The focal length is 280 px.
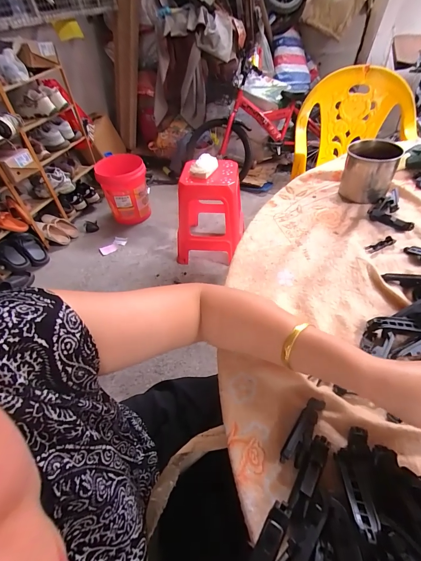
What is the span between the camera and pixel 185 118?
2.06 metres

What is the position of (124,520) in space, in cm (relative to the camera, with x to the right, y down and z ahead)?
(-8.3, 23.4, 27.0)

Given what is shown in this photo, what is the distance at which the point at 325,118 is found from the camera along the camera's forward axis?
55.49 inches

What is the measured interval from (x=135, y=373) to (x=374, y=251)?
3.245 feet

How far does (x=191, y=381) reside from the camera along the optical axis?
0.61 meters

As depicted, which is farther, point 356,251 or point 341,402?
point 356,251

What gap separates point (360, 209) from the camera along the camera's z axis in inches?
21.07

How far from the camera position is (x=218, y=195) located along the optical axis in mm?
1241

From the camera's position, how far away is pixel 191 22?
1660 mm

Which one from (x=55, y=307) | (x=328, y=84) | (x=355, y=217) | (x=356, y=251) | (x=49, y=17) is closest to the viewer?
(x=55, y=307)

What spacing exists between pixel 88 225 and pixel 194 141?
0.96 meters

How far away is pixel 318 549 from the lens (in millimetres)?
225

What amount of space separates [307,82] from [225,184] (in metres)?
1.61

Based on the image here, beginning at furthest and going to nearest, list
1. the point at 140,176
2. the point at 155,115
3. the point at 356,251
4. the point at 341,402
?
the point at 155,115 → the point at 140,176 → the point at 356,251 → the point at 341,402

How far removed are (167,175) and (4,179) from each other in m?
1.09

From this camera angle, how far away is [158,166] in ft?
7.00

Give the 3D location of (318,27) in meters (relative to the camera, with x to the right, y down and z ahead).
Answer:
(0.810, -1.897, 2.079)

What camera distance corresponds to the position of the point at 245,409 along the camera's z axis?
31.3 cm

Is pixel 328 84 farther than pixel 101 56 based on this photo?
No

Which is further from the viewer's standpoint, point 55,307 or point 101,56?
point 101,56

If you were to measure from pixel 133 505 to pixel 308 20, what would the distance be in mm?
2967

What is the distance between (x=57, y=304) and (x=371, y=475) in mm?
315

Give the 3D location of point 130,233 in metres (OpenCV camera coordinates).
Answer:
(-0.496, -0.291, 1.725)
